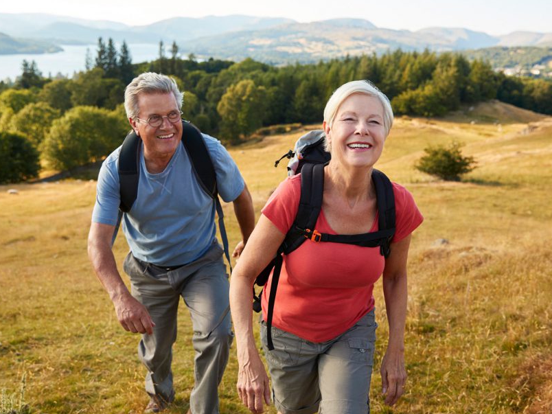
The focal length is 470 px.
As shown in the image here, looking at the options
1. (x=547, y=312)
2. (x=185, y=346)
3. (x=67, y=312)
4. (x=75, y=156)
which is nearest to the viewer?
(x=547, y=312)

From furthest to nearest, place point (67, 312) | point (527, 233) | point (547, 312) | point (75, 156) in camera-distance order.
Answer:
point (75, 156), point (527, 233), point (67, 312), point (547, 312)

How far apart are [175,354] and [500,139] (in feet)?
174

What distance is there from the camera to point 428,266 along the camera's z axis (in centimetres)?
1042

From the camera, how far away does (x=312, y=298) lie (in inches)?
113

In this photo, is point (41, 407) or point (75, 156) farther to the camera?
point (75, 156)

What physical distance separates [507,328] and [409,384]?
5.85ft

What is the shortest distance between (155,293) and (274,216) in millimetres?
2322

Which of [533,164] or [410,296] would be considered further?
[533,164]

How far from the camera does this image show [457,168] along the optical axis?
3227cm

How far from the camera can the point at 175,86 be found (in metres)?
4.23

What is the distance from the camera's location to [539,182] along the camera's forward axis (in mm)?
29452

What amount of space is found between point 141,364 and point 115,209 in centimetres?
289

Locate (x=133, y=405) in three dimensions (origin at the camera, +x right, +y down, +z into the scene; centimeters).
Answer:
(-141, 196, 468)

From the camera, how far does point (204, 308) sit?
4169 mm

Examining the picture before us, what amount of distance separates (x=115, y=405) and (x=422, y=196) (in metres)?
24.2

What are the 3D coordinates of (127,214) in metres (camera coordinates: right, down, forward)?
(-1.37, 0.07, 4.36)

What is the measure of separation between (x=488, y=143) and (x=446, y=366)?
166 ft

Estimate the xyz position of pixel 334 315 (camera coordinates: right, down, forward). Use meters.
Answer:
(0.36, 0.68, 2.93)

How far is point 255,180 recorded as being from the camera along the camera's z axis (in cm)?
3917

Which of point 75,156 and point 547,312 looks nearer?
point 547,312

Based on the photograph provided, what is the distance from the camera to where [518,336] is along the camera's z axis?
17.8ft

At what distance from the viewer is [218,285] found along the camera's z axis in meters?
4.34
